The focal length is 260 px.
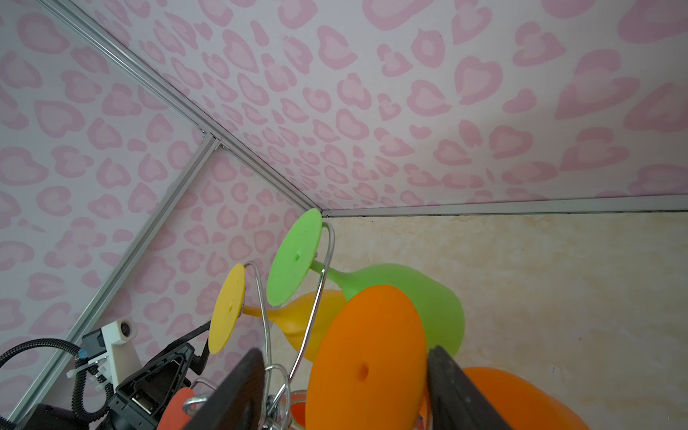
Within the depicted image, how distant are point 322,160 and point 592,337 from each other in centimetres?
55.9

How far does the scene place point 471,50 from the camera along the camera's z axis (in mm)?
307

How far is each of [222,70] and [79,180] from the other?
390 mm

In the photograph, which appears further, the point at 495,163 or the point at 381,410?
the point at 495,163

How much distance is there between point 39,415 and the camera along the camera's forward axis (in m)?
0.294

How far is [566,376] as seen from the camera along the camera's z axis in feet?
1.023

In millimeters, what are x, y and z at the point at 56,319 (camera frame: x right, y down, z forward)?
(-605, 206, 537)

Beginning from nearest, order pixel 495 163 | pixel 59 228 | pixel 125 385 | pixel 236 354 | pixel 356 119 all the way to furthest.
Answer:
pixel 125 385
pixel 495 163
pixel 356 119
pixel 59 228
pixel 236 354

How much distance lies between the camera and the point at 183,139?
2.238 feet

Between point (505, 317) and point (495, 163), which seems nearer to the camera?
point (505, 317)

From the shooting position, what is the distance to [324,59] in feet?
1.330

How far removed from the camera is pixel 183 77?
59.9cm

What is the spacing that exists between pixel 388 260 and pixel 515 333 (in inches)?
10.65

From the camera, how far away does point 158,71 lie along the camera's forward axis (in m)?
0.618

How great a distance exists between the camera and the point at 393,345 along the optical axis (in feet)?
0.357

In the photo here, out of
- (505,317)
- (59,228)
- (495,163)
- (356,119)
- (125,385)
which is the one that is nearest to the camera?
(125,385)

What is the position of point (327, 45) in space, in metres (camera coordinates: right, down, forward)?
(-0.024, -0.234, 0.383)

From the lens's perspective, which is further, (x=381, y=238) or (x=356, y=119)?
(x=381, y=238)

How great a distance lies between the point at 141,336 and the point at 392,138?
0.735m

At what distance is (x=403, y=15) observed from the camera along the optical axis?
0.307 metres

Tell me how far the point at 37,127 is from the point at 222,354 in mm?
649

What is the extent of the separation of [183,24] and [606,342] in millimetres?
775

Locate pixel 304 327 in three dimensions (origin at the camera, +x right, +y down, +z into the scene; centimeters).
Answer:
(-4.1, 10.7, 26.2)
